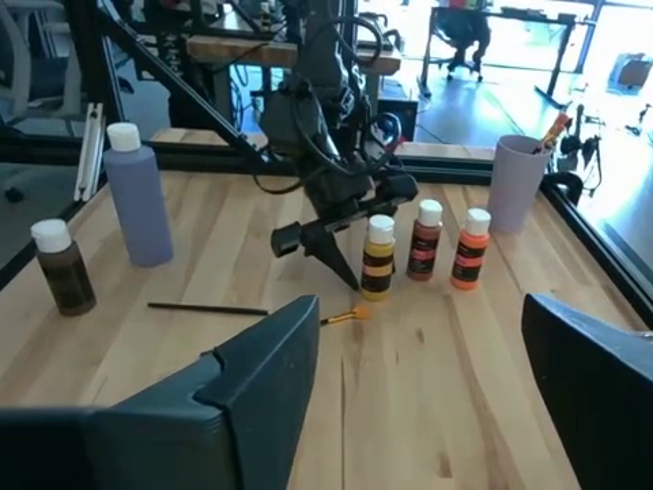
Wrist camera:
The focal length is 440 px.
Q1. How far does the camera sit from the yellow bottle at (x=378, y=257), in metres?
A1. 0.484 m

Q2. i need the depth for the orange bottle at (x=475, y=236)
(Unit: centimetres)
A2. 50.6 cm

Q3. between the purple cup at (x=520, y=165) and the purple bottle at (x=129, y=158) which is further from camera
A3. the purple cup

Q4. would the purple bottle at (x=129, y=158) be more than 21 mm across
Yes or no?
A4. yes

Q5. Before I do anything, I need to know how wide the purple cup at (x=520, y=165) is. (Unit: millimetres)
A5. 65 mm

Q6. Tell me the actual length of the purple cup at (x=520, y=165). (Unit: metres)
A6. 0.140 m

